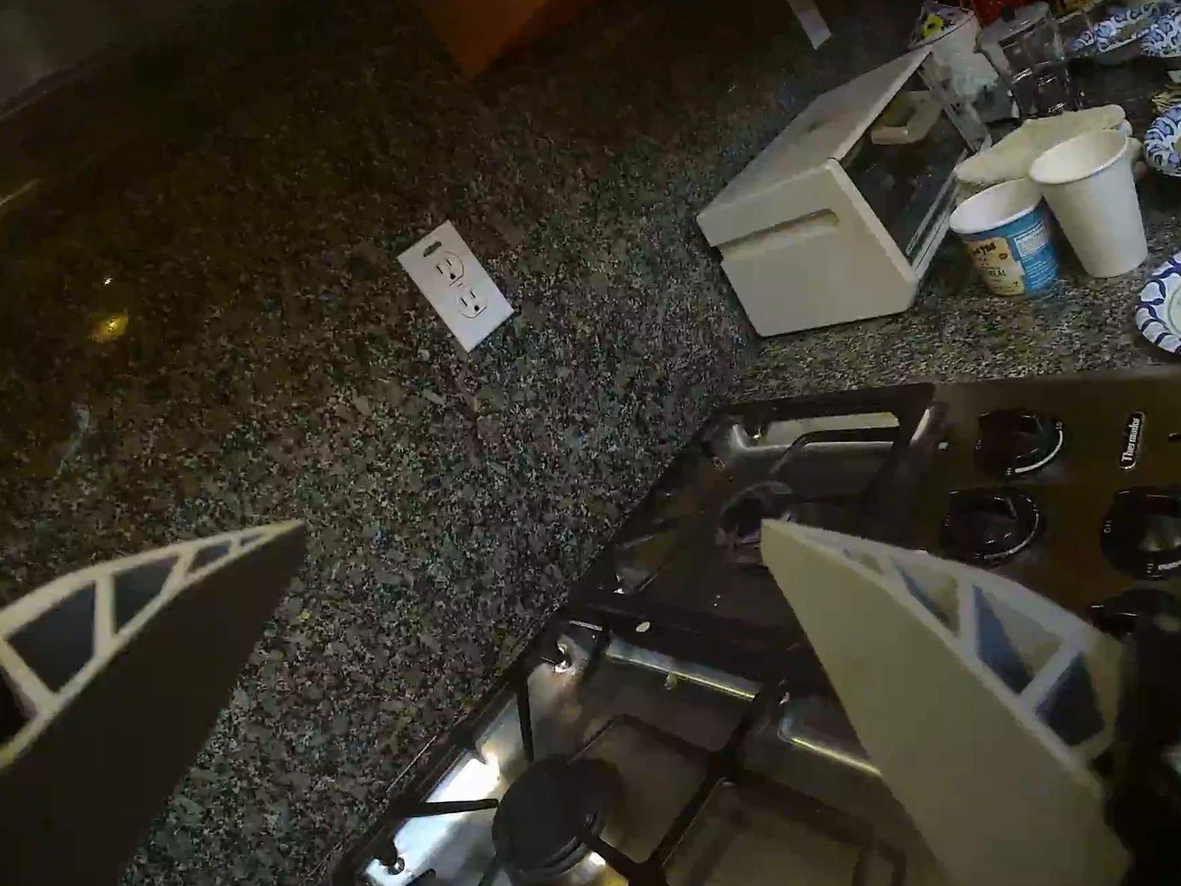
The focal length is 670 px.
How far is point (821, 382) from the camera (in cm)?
68.5
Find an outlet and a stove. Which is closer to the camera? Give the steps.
Outlet: at (444, 271), depth: about 63.9 cm
Stove: at (657, 837), depth: about 35.4 cm
Compare the depths: 35.4 < 63.9
Answer: stove
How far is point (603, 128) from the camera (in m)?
0.77
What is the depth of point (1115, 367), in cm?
43.3
